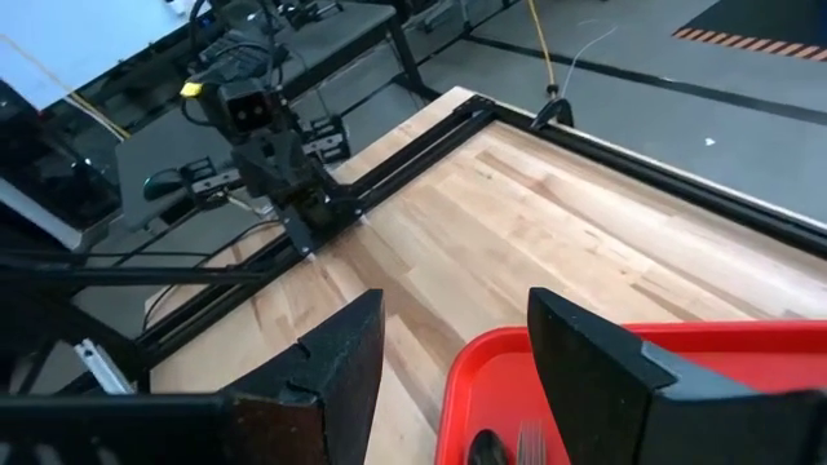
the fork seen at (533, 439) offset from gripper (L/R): 95 millimetres to the right
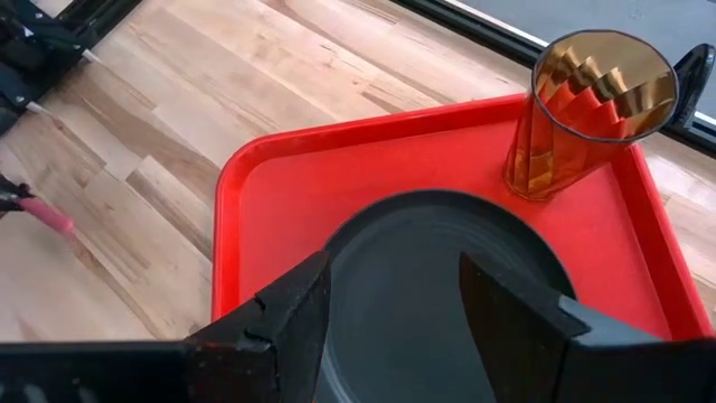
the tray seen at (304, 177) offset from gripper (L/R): 82 millimetres to the left
